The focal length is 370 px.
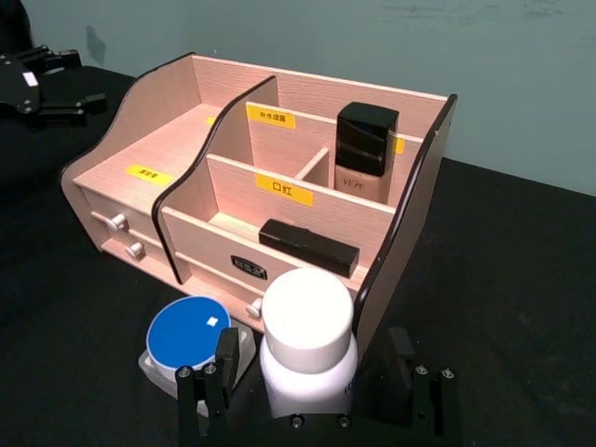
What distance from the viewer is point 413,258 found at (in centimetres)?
34.2

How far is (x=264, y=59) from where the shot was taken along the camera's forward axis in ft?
1.784

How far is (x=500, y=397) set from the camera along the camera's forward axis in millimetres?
247

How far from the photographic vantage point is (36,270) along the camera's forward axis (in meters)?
0.351

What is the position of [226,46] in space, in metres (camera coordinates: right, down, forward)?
(-0.108, -0.278, 0.569)

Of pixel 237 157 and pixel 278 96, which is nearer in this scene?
pixel 237 157

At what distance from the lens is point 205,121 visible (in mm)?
388

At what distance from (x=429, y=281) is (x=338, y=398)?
199 mm

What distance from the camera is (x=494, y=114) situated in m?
0.418

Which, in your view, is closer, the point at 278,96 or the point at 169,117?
the point at 278,96

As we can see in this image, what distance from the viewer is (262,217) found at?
0.306 metres

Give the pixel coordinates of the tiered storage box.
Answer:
(232,93)

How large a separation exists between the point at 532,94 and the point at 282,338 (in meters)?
0.402

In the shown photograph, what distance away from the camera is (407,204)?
0.749 feet

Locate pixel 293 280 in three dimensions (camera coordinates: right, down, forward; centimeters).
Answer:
(-0.1, 2.3, 14.9)

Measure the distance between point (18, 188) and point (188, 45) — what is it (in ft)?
1.126

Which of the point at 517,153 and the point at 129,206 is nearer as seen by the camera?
the point at 129,206

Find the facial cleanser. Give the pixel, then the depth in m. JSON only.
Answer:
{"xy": [307, 326], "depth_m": 0.135}

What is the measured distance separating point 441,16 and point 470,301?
300 millimetres
